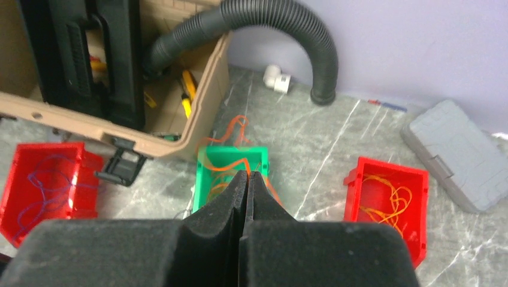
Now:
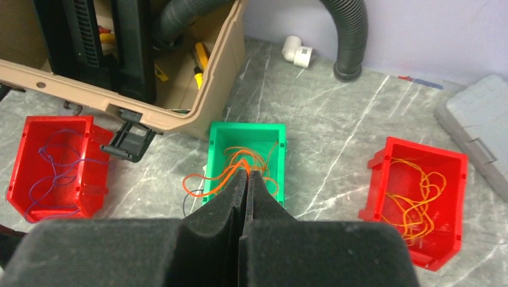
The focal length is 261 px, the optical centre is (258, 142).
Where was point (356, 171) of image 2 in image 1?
[333, 188]
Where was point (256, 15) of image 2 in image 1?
[238, 47]
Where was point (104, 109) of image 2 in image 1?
[98, 138]
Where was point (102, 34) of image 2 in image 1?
[92, 63]
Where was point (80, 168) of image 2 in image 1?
[71, 193]
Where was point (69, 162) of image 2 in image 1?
[58, 187]
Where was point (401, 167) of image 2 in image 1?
[373, 183]
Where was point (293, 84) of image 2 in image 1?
[274, 108]
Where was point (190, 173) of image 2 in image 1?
[179, 194]
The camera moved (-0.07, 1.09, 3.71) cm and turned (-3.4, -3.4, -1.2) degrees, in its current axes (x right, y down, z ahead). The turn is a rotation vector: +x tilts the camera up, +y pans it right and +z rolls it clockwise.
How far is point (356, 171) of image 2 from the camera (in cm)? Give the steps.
In image 1: (333, 188)
Lens distortion: small
With the camera's turn undone = (333, 188) rotated by (3.4, 3.4, 1.2) degrees = (348, 175)
Parallax in x = 348 - 356 = -8 px, too small to triangulate
Depth by eye: about 46.8 cm
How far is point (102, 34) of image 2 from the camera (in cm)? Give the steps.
In image 1: (92, 63)
Lens distortion: small
With the camera's turn undone = (92, 63) rotated by (3.4, 3.4, 1.2) degrees = (112, 46)
Parallax in y = 46 - 34 = 12 px
Pixels from centre = 46 - 142 = -96 px
Depth = (focal length * move down - pixels from centre * move ahead) / parallax = (261 * 1.09 - (-96) * 3.71) / 12 = (284.49 - (-356.16)) / 12 = 640.65 / 12 = 53.4 cm
